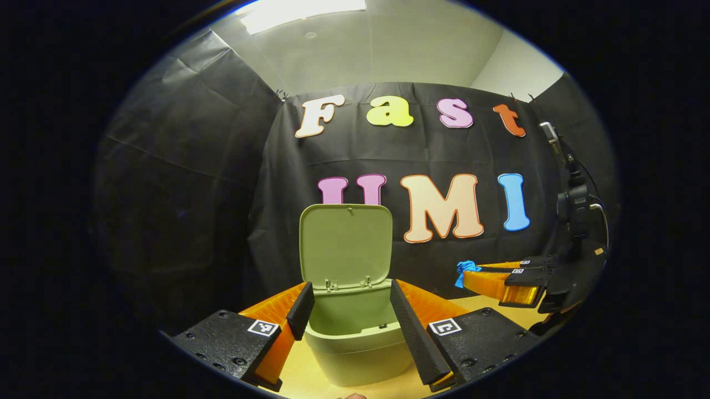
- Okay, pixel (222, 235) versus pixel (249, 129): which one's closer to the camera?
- pixel (222, 235)
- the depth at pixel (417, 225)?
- 68.3 cm
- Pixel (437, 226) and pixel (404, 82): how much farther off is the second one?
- 14.4 cm
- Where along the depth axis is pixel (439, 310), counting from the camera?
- 8.3 cm
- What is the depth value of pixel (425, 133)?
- 73.2 cm
